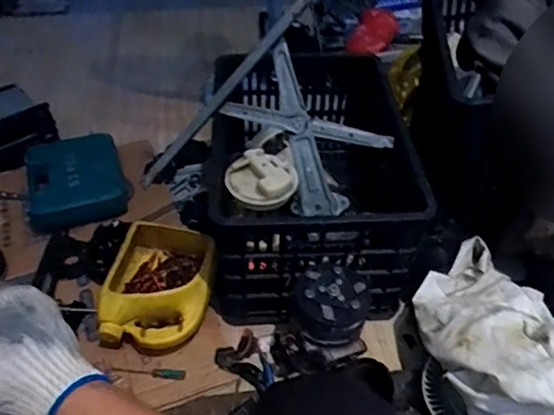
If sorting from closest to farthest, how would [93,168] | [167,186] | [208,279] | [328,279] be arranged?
1. [328,279]
2. [208,279]
3. [93,168]
4. [167,186]

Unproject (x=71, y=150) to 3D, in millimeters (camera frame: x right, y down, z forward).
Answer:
(-429, -119, 1093)

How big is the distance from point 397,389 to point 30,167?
836 mm

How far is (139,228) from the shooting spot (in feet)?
3.056

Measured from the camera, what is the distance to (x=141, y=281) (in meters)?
0.947

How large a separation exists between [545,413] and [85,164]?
902 millimetres

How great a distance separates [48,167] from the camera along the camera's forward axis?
42.28 inches

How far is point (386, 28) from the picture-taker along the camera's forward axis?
157.7 centimetres

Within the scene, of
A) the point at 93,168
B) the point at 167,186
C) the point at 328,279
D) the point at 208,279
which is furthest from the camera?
the point at 167,186

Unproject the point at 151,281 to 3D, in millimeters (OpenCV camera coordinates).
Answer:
(-228, 134, 949)

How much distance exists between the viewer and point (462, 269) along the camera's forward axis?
92.4cm

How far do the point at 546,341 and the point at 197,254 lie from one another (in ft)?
1.947

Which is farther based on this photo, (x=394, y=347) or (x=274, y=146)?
(x=274, y=146)

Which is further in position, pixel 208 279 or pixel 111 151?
pixel 111 151

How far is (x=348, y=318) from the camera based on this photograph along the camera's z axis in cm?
75.1

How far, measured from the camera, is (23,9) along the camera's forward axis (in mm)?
1413

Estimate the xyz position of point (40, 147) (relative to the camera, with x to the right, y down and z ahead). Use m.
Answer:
(-0.482, -0.122, 1.066)

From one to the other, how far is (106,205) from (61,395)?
2.470 feet

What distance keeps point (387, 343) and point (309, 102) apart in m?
0.568

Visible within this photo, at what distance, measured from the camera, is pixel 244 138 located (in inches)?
47.15

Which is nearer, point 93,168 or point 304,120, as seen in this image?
point 304,120

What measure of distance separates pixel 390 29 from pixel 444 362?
112.5 centimetres

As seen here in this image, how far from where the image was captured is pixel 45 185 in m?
1.070
